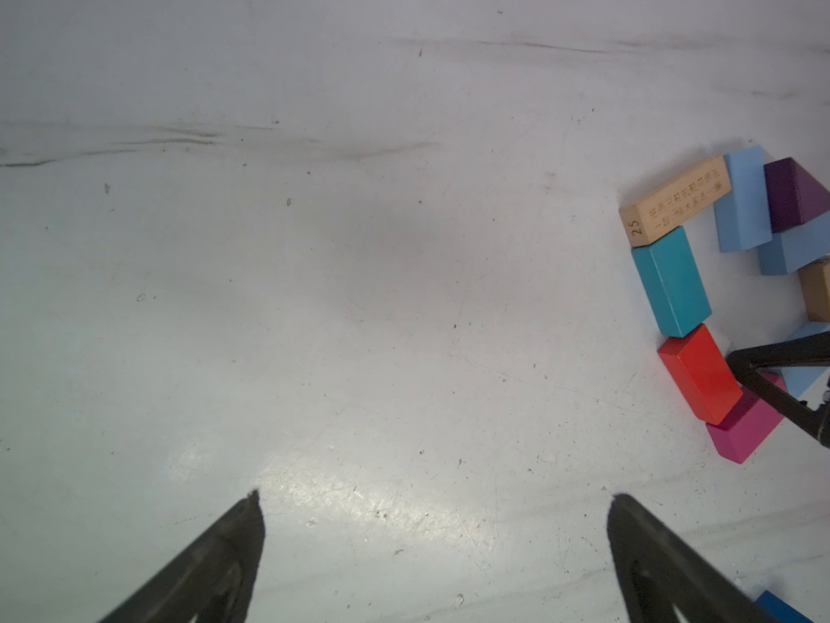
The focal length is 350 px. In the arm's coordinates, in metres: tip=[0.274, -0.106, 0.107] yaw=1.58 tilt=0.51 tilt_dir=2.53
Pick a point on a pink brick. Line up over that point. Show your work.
Pink brick: at (744, 427)
Where the gripper would land: (365, 403)
Gap right in the image ≈ 0.252 m
Gap up in the image ≈ -0.033 m
Image right, in the arm's axes = (cos(yaw), sin(yaw)) = (cos(1.58), sin(1.58)) = (-0.009, 1.000)
Image up, in the arm's axes = (-sin(yaw), cos(yaw)) = (-1.000, -0.009)
Move = gap right × image right + gap up × image up = 0.252 × (-0.009, 1.000) + (-0.033) × (-1.000, -0.009) = (0.031, 0.252) m
Goal = tip + move = (0.274, -0.106) + (0.031, 0.252) = (0.305, 0.146) m
Distance to move = √(0.031² + 0.252²) = 0.254 m
Already lined up (within 0.02 m)? 0.254 ≥ 0.02, so no
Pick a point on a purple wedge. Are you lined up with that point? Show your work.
Purple wedge: at (796, 192)
Where the gripper would land: (365, 403)
Gap right in the image ≈ 0.267 m
Gap up in the image ≈ 0.111 m
Image right, in the arm's axes = (cos(yaw), sin(yaw)) = (cos(1.58), sin(1.58)) = (-0.009, 1.000)
Image up, in the arm's axes = (-sin(yaw), cos(yaw)) = (-1.000, -0.009)
Move = gap right × image right + gap up × image up = 0.267 × (-0.009, 1.000) + 0.111 × (-1.000, -0.009) = (-0.113, 0.266) m
Goal = tip + move = (0.274, -0.106) + (-0.113, 0.266) = (0.161, 0.160) m
Distance to move = √((-0.113)² + 0.266²) = 0.289 m
Lined up (within 0.02 m)? 0.289 ≥ 0.02, so no
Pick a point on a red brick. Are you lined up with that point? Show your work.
Red brick: at (701, 373)
Where the gripper would land: (365, 403)
Gap right in the image ≈ 0.210 m
Gap up in the image ≈ 0.004 m
Image right, in the arm's axes = (cos(yaw), sin(yaw)) = (cos(1.58), sin(1.58)) = (-0.009, 1.000)
Image up, in the arm's axes = (-sin(yaw), cos(yaw)) = (-1.000, -0.009)
Move = gap right × image right + gap up × image up = 0.210 × (-0.009, 1.000) + 0.004 × (-1.000, -0.009) = (-0.006, 0.210) m
Goal = tip + move = (0.274, -0.106) + (-0.006, 0.210) = (0.268, 0.104) m
Distance to move = √((-0.006)² + 0.210²) = 0.210 m
Lined up (within 0.02 m)? 0.210 ≥ 0.02, so no
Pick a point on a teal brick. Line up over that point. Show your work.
Teal brick: at (672, 281)
Where the gripper would land: (365, 403)
Gap right in the image ≈ 0.186 m
Gap up in the image ≈ 0.058 m
Image right, in the arm's axes = (cos(yaw), sin(yaw)) = (cos(1.58), sin(1.58)) = (-0.009, 1.000)
Image up, in the arm's axes = (-sin(yaw), cos(yaw)) = (-1.000, -0.009)
Move = gap right × image right + gap up × image up = 0.186 × (-0.009, 1.000) + 0.058 × (-1.000, -0.009) = (-0.060, 0.185) m
Goal = tip + move = (0.274, -0.106) + (-0.060, 0.185) = (0.214, 0.079) m
Distance to move = √((-0.060)² + 0.185²) = 0.194 m
Already lined up (within 0.02 m)? 0.194 ≥ 0.02, so no
